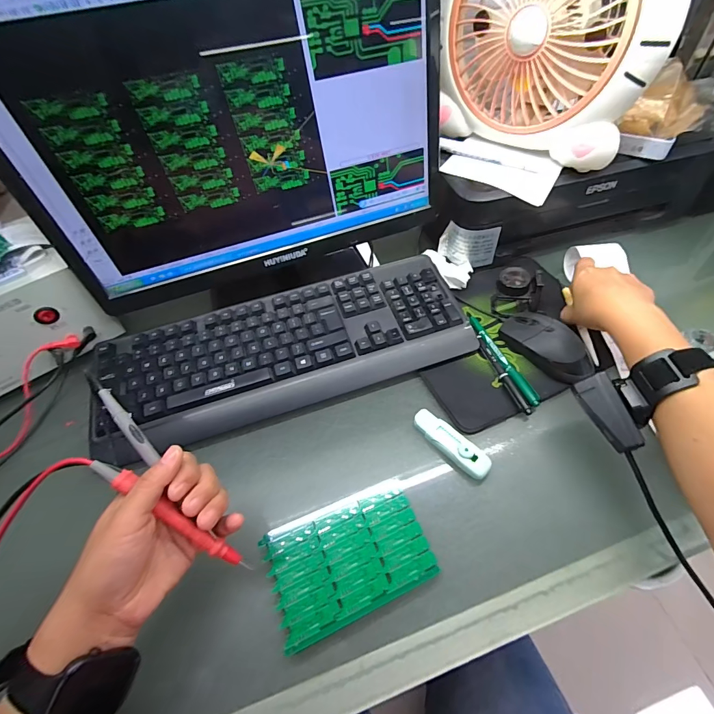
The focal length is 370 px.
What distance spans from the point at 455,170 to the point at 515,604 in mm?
479

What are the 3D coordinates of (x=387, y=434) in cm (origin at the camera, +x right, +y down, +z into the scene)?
(3.3, 8.4, 40.1)

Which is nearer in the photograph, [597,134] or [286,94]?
[286,94]

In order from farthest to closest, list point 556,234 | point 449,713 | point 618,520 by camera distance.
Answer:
point 556,234, point 449,713, point 618,520

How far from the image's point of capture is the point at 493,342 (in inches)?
17.60

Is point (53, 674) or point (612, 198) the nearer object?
point (53, 674)

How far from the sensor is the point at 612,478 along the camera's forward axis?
35.0 centimetres

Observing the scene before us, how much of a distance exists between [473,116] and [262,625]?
61.9cm

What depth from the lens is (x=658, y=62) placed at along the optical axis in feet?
1.17

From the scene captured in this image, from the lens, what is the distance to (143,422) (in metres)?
0.41

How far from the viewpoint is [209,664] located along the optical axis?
0.980 feet

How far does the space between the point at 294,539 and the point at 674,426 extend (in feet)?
1.07

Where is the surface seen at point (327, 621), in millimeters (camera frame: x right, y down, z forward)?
(-23, 209, 297)

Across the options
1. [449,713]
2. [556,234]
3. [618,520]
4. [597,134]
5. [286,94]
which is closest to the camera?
[618,520]

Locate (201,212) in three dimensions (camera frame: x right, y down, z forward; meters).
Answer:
(-0.292, -0.274, 0.714)

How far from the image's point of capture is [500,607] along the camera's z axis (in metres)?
0.30

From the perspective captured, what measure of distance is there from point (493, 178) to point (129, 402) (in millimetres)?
500

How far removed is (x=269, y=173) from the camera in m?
0.41

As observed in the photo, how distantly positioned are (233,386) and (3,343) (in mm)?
263

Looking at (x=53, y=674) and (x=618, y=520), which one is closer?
(x=53, y=674)

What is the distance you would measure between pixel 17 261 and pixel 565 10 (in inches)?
26.06

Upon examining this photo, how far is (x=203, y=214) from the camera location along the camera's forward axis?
719mm

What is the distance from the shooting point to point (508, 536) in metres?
0.33
